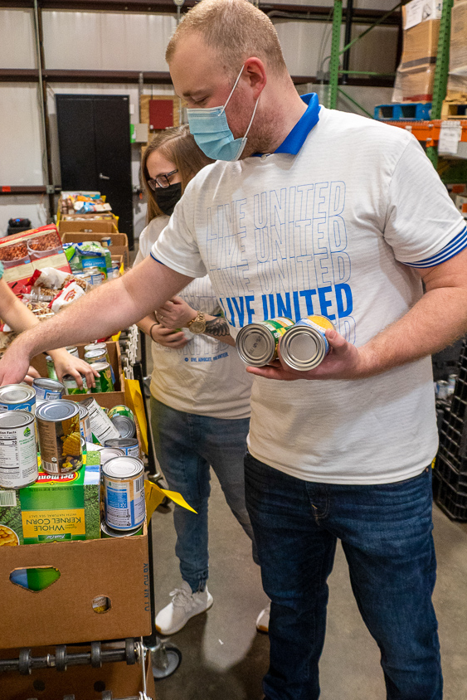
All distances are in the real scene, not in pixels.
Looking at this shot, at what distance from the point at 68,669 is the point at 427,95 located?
459 cm

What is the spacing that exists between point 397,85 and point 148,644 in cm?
486

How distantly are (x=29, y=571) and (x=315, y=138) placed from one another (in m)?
1.02

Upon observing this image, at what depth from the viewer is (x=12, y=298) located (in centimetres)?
224

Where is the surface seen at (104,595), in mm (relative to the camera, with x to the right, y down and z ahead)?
(-242, 458, 1134)

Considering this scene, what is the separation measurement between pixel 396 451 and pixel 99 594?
2.26ft

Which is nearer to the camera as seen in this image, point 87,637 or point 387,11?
point 87,637

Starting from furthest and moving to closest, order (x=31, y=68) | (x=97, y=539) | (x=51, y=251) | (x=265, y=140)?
(x=31, y=68)
(x=51, y=251)
(x=265, y=140)
(x=97, y=539)

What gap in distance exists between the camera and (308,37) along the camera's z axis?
373 inches

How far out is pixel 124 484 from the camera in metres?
1.10

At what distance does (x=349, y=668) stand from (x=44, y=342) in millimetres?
1629

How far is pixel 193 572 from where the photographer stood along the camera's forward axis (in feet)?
7.68

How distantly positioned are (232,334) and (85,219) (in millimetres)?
4328

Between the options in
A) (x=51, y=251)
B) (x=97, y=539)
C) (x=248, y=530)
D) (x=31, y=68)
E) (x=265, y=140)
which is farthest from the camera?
(x=31, y=68)

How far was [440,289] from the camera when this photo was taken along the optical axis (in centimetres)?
120

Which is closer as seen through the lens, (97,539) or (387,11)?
(97,539)

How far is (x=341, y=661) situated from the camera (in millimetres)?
2233

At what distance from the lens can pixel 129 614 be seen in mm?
1155

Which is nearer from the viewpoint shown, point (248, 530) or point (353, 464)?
point (353, 464)

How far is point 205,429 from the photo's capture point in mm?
2026

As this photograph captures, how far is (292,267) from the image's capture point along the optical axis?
1291mm

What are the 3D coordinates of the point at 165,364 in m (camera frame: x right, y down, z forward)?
(-0.23, 0.05, 2.08)

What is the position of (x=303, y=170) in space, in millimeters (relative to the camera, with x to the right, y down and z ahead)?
(143, -369, 1289)
